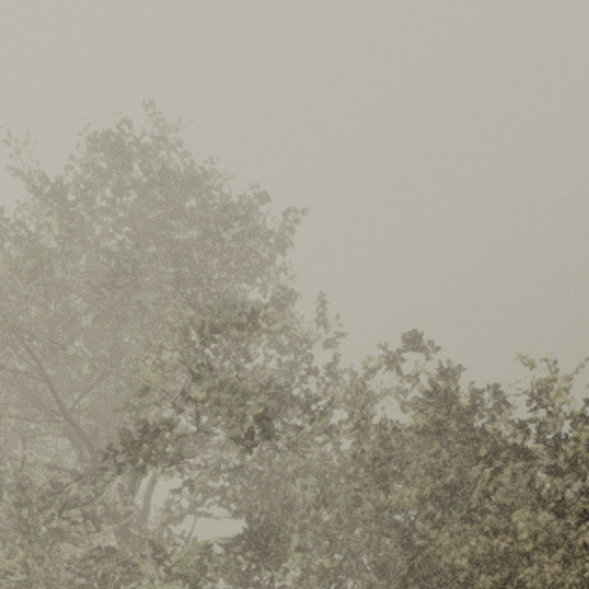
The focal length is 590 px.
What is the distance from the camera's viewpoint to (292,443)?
8.18 m

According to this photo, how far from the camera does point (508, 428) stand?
8.19m

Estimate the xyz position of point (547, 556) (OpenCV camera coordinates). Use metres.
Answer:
(3.42, 3.58, 7.38)

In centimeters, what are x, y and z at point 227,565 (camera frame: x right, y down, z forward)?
(-96, 419, 919)

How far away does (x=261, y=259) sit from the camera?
12.8 meters

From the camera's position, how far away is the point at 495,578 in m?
8.03

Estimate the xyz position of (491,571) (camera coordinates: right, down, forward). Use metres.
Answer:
(2.89, 4.09, 8.11)

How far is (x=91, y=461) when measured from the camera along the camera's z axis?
33.8ft

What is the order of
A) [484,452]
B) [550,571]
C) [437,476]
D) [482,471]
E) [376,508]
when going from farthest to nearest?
[376,508], [437,476], [482,471], [484,452], [550,571]

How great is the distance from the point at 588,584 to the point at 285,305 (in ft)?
24.2

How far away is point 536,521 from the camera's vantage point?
24.1 feet

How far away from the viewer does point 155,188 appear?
36.0 ft

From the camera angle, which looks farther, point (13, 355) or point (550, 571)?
point (13, 355)

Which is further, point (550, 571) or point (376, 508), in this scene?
point (376, 508)

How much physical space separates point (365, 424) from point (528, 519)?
2.55 meters

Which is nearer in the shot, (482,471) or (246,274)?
(482,471)

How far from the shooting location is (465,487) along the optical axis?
29.0ft

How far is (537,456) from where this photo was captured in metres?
7.90

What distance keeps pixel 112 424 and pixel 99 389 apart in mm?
2479

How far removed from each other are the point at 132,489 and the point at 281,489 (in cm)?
241

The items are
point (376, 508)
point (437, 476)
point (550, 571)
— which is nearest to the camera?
point (550, 571)

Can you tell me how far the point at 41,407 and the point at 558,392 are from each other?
845 cm

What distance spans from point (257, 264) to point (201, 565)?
18.8 feet
